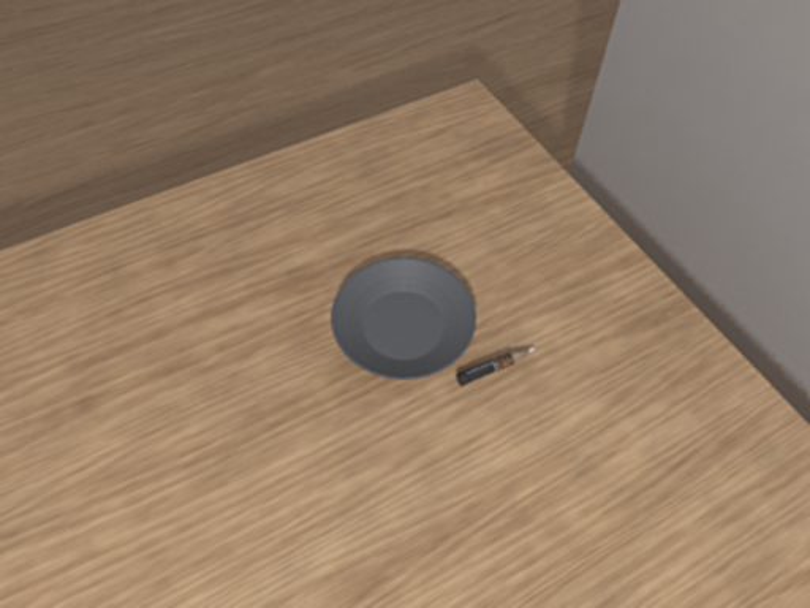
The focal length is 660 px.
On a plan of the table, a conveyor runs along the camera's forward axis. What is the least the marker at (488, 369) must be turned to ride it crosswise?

25°.

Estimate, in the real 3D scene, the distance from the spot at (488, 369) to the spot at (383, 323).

12.7 centimeters.

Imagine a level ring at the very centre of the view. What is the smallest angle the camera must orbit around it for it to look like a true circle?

34°.

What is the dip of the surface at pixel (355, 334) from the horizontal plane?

31°.

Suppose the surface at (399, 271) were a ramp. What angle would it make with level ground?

35°.

